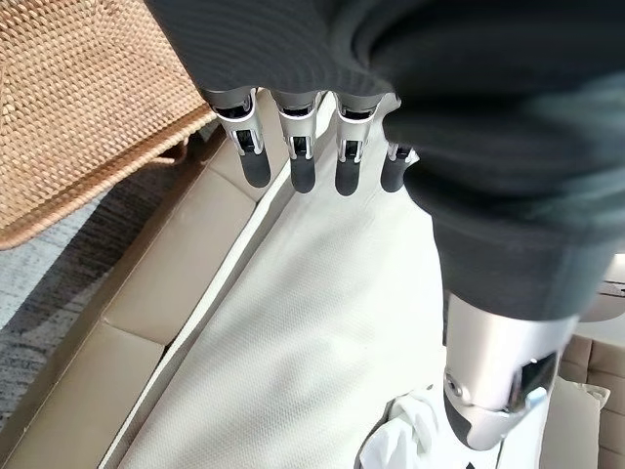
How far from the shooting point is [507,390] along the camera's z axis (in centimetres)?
8.1

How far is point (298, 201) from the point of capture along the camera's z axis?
445mm

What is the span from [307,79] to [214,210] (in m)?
0.390

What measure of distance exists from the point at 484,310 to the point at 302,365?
1.014 ft

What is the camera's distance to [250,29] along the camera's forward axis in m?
0.065

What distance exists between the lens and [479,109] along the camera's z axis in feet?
0.163

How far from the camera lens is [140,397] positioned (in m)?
0.379

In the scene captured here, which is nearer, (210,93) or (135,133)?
(210,93)

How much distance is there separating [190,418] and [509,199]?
383 mm

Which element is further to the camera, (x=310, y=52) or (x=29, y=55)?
(x=29, y=55)

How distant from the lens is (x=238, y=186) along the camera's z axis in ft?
1.510

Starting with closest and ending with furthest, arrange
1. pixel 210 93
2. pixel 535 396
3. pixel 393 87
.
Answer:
pixel 393 87
pixel 535 396
pixel 210 93

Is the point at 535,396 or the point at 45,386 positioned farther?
the point at 45,386

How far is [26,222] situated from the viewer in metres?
0.335

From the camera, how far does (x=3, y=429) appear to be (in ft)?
1.171

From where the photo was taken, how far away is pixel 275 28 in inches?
2.48

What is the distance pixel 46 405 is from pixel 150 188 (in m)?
0.364

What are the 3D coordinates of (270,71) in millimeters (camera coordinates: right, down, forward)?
(-13, -46, 78)

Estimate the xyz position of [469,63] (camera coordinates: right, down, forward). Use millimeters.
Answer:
(22, -29, 47)

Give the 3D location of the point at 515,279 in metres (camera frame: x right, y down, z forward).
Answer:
(0.037, 0.005, 0.061)

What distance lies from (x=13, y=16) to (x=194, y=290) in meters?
0.398

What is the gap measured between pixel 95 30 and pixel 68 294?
396 mm

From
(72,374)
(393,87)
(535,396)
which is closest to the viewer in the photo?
(393,87)
